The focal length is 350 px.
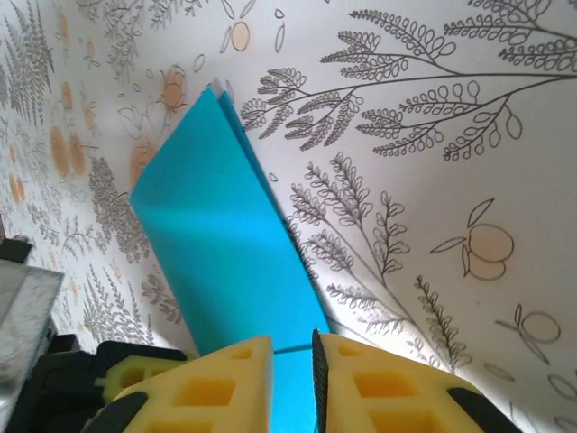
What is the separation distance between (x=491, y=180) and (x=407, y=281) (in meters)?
0.034

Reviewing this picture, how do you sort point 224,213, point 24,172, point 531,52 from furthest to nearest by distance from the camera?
point 24,172 > point 224,213 > point 531,52

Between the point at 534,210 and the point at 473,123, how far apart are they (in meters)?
0.022

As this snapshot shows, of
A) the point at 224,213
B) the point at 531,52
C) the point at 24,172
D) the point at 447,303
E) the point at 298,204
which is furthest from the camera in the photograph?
the point at 24,172

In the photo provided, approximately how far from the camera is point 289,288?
12.6cm

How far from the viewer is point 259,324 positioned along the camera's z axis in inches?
5.62

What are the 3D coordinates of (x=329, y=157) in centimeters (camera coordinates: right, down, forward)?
(1.1, -1.7, 10.4)

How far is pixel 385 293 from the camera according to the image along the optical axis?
0.100 metres

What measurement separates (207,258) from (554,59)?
0.442 feet

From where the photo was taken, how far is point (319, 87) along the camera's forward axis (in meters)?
0.101

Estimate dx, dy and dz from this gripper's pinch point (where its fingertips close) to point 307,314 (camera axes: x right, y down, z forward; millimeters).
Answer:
(5, -2, 29)

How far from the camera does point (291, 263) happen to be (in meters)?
0.122

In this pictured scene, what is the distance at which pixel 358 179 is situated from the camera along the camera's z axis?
0.325 ft

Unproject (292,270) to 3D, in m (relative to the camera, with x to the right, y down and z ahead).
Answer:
(0.000, 0.019, 0.123)

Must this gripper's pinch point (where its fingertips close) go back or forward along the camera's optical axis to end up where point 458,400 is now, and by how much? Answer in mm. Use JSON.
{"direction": "back", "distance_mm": 35}

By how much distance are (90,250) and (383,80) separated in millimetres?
266

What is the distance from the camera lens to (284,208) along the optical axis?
0.121 m

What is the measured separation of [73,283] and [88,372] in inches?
8.83

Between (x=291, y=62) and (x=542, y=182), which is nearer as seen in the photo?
(x=542, y=182)

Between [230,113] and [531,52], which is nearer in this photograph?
[531,52]

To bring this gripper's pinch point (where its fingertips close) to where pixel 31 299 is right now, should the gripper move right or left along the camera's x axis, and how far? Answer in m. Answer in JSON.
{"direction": "left", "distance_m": 0.073}

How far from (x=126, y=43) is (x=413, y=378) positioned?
188mm

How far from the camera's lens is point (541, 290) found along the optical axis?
74mm

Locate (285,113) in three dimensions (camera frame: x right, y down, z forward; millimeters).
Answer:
(-2, -33, 112)

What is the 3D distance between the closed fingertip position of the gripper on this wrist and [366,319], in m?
0.026

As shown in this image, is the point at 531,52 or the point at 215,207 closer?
the point at 531,52

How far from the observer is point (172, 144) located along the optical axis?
0.156m
